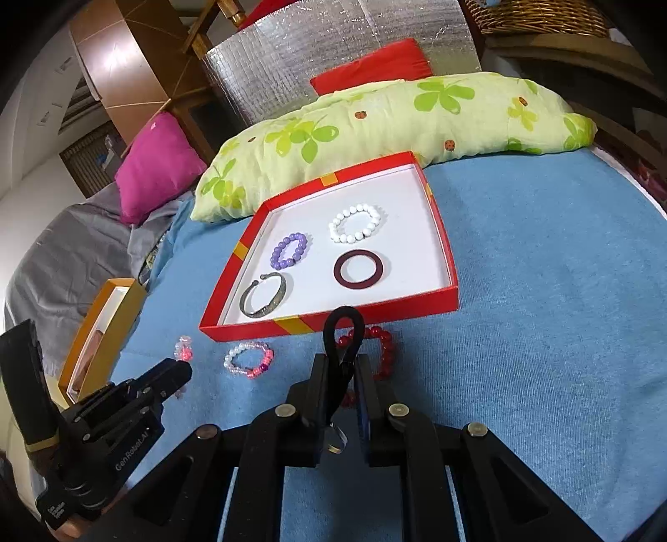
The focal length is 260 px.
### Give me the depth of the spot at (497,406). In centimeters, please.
It's 12.8cm away.

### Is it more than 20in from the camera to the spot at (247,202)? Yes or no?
No.

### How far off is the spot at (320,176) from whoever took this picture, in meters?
I'd estimate 0.381m.

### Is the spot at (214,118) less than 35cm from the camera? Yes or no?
No.

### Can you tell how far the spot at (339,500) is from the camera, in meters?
Looks like 0.129m.

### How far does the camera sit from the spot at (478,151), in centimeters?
Depth: 30.2cm.

